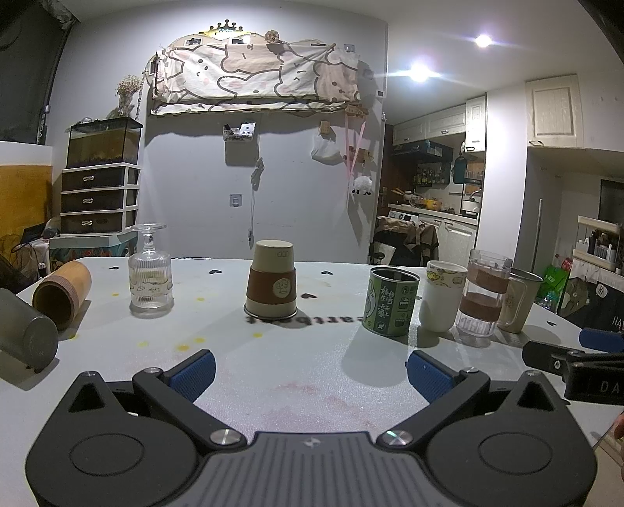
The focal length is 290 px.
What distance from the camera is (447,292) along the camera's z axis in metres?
0.380

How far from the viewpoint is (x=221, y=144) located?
1.116 m

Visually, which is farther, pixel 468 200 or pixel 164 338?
pixel 468 200

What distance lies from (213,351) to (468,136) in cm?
248.0

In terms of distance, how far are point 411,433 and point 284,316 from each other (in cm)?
35.8

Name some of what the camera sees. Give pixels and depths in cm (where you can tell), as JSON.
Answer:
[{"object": "white table", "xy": [312, 375], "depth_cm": 29.1}, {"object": "clear glass", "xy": [151, 273]}, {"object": "bamboo cup", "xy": [62, 295], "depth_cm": 29.5}, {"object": "brown sleeve", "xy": [271, 279], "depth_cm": 39.8}, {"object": "grey metal cup", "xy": [24, 335]}]

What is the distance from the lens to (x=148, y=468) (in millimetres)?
46

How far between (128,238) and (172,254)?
9.03 inches

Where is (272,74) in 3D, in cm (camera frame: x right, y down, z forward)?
(-16.9, -92.4, 102.6)

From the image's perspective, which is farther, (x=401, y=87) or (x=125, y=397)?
(x=401, y=87)

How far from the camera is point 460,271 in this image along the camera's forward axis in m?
0.375

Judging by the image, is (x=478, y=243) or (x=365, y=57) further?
(x=478, y=243)

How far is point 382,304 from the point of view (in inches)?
15.00

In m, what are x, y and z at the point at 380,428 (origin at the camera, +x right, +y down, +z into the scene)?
(0.059, 0.122, 0.221)

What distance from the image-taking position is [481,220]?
1.866 meters

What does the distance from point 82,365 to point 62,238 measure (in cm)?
96.8

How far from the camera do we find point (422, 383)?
0.401 feet

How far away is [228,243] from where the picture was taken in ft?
4.146
